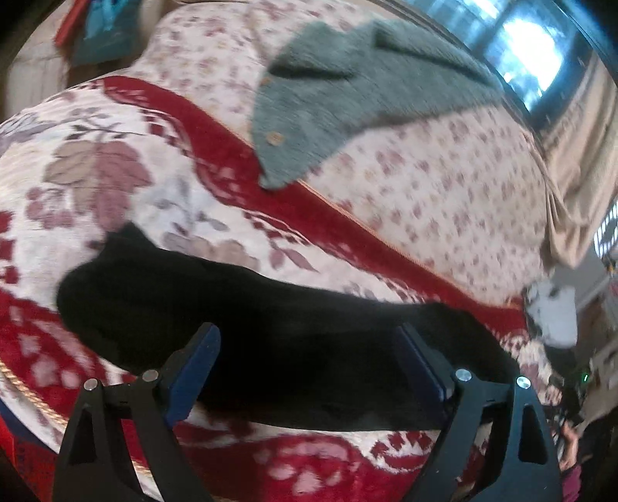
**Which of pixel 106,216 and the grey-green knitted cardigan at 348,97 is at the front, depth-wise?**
pixel 106,216

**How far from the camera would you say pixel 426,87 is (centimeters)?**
36.2 centimeters

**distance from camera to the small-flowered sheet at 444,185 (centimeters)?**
48.1 centimeters

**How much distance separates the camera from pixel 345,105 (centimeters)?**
36.3 centimeters

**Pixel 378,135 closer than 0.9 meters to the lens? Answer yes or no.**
yes

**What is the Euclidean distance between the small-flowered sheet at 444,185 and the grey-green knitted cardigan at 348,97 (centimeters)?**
30.8 centimeters

